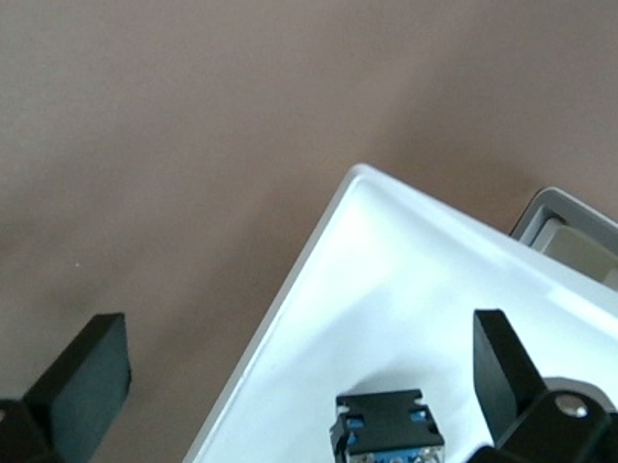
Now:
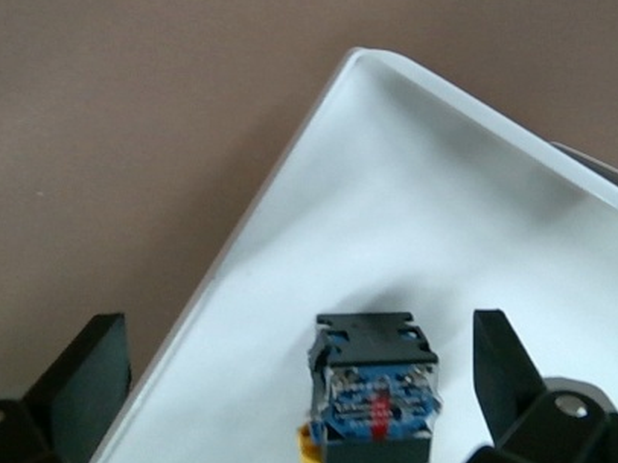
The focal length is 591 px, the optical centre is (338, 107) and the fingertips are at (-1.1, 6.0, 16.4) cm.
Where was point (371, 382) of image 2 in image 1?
out of view
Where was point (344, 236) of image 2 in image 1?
[357, 328]
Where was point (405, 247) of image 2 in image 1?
[412, 333]
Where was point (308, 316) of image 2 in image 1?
[328, 400]
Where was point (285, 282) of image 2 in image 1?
[306, 372]
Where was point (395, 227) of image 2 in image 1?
[402, 316]
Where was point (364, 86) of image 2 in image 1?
[367, 199]
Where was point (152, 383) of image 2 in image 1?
out of view
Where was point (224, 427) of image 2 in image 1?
out of view
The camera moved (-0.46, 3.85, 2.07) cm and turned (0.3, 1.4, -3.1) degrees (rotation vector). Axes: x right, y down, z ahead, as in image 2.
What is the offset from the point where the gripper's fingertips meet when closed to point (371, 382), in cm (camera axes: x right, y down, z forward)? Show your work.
Same point in image 1: out of view, so can't triangulate
Depth by eye ~ 16.8 cm
Right of the camera = (x - centre x) * depth / focal length = (371 - 338) * 16.8 / 591 = 0.9 cm
Down from the camera = (y - centre y) * depth / focal length = (382 - 107) * 16.8 / 591 = 7.8 cm
From the fingertips = (right, down, depth) - fingertips = (0.9, 7.8, 16.8) - (-1.1, 6.0, 16.4) = (2.0, 1.8, 0.4) cm
Would the fingertips close on that exact spot? no
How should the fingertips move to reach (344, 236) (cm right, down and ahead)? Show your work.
Same point in image 1: (357, 328)
Lens distortion: small
Without the rotation = (357, 328) rotated by (-0.3, -1.4, 3.1) degrees = (331, 332)
Parallax in y = 332 - 236 = 96 px
Pixels from centre = 332 - 107 = 225 px
Depth = (focal length * move down - pixels from centre * move ahead) / parallax = (591 * 3.85 - 225 * 2.07) / 96 = (2275.35 - 465.75) / 96 = 1809.6 / 96 = 18.8 cm
Right of the camera = (x - centre x) * depth / focal length = (344 - 338) * 18.8 / 591 = 0.2 cm
Down from the camera = (y - centre y) * depth / focal length = (236 - 107) * 18.8 / 591 = 4.1 cm
From the fingertips = (right, down, depth) - fingertips = (0.2, 4.1, 18.8) - (-1.1, 6.0, 16.4) = (1.3, -1.9, 2.4) cm
Would the fingertips close on that exact spot? no
